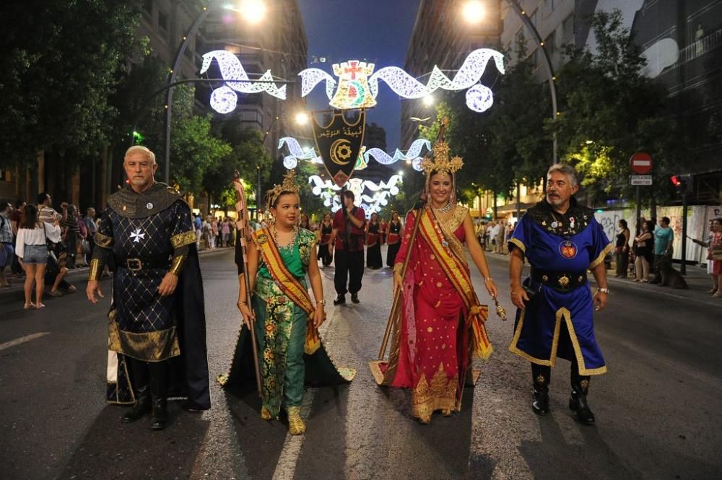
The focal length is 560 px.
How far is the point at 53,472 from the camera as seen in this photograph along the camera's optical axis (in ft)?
10.6

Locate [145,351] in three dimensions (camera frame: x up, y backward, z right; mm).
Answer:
(-795, -3959, -1530)

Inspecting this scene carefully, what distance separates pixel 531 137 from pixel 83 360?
2295 cm

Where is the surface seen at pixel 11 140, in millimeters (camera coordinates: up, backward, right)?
(2711, -15172, -9498)

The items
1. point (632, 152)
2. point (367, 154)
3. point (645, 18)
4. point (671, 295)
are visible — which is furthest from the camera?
point (367, 154)

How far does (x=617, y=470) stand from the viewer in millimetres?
3316

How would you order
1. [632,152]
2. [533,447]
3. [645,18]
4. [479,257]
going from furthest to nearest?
[645,18] > [632,152] > [479,257] > [533,447]

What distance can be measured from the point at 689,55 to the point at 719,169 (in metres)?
4.86

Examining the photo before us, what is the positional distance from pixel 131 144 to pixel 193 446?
16964 millimetres

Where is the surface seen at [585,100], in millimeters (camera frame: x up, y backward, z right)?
(4486, -17953, 7218)

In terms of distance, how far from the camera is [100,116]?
746 inches

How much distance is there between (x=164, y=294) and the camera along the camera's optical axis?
3.91 metres

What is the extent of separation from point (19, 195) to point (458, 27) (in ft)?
182

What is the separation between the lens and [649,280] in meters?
15.0

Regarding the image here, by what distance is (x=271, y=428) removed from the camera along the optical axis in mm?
3953

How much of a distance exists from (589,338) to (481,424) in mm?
1025

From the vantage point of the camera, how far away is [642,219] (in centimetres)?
1586

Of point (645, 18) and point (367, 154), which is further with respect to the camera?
point (367, 154)

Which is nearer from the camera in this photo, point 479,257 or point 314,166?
point 479,257

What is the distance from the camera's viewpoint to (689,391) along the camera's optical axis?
16.6 ft

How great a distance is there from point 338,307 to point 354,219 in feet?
5.03

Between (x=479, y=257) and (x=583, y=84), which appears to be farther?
(x=583, y=84)

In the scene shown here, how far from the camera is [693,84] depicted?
20281 mm
